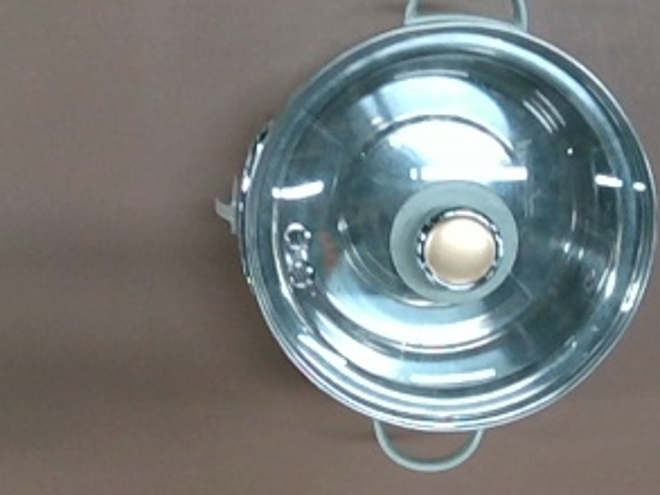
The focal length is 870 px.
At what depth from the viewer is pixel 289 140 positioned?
1.693 ft

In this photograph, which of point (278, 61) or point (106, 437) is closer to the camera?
point (278, 61)

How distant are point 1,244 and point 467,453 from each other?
14.54 inches

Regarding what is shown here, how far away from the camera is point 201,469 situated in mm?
671

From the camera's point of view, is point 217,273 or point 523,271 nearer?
point 523,271

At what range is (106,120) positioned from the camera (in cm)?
63.0

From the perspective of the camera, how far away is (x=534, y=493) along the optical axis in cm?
66.6

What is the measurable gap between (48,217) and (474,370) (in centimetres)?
32.5

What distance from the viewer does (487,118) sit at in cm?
56.4

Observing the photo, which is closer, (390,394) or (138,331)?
(390,394)

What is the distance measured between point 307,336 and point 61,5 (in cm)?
29.4

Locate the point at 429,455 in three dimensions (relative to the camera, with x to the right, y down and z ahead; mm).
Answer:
(76, 160, 662)

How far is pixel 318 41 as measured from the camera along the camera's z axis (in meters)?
0.617

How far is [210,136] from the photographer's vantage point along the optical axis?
630 mm

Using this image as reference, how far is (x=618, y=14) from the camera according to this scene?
0.607 metres

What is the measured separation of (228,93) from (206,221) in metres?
0.094

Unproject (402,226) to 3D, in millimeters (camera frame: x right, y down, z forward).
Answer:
(39, -11, 472)

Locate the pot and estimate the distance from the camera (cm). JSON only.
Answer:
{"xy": [442, 248], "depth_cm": 45.1}
